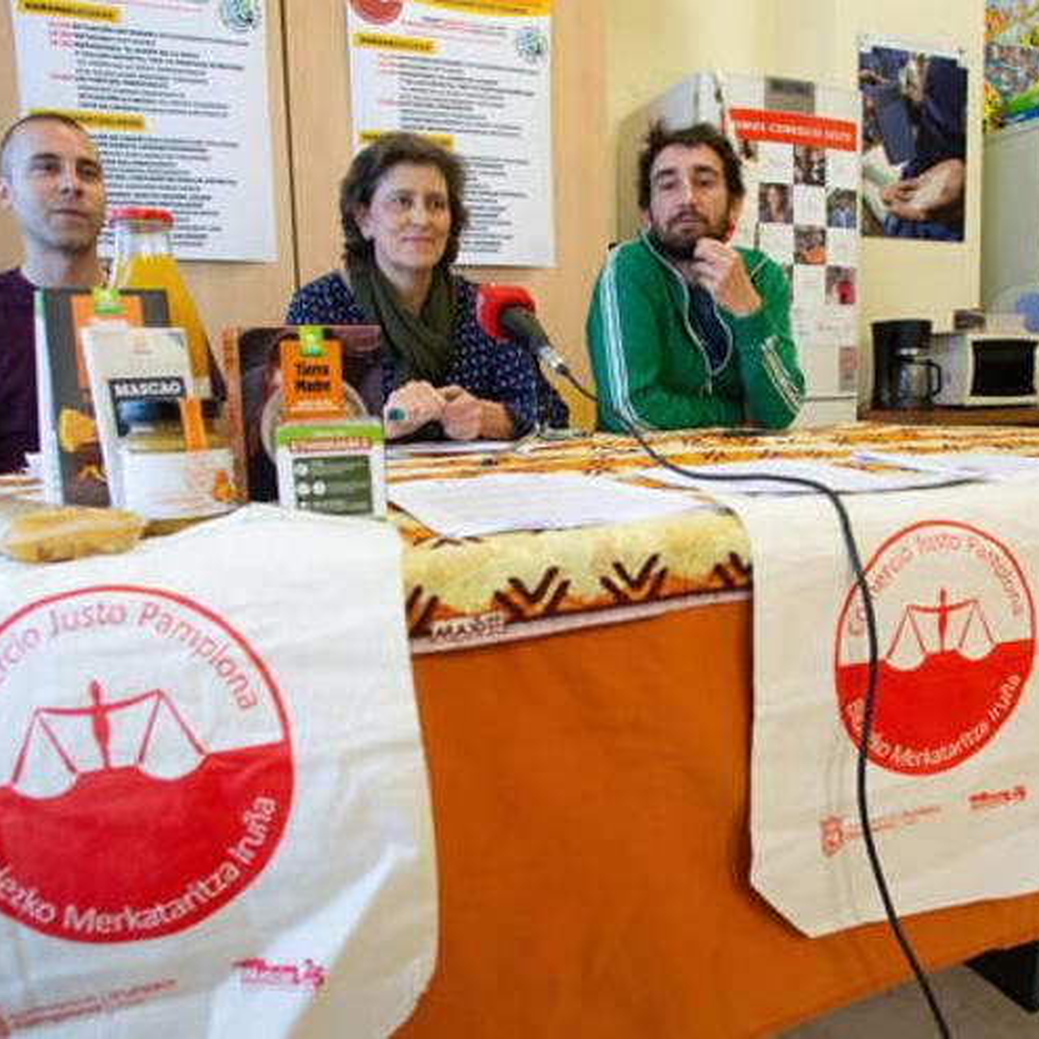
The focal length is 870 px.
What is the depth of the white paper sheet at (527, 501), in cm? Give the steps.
Edge pixels: (412, 517), (697, 496)
Real span across the view ≈ 22.3 cm
Span in the image = √((697 − 412)² + (517 − 496)²) = 286 px
Depth = focal length × real span ÷ span in the image = 870 × 22.3 ÷ 286 = 67.8 cm
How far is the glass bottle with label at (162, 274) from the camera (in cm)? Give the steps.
Edge pixels: (148, 206), (204, 396)
Real span across the view ≈ 15.4 cm
Span in the image = √((204 − 148)² + (396 − 206)²) = 198 px
Depth = focal length × real span ÷ span in the image = 870 × 15.4 ÷ 198 = 67.7 cm
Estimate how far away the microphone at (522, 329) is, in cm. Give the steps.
Edge pixels: (480, 286), (570, 374)
Real span across the view ≈ 16.8 cm
Span in the image = √((570 − 480)² + (374 − 286)²) = 126 px
Depth = focal length × real span ÷ span in the image = 870 × 16.8 ÷ 126 = 116.0 cm
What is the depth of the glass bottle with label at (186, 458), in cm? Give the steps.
Edge pixels: (168, 399), (168, 532)
Real span across the view ≈ 8.9 cm
Span in the image = 532 − 399 = 133 px
Depth = focal length × real span ÷ span in the image = 870 × 8.9 ÷ 133 = 58.2 cm
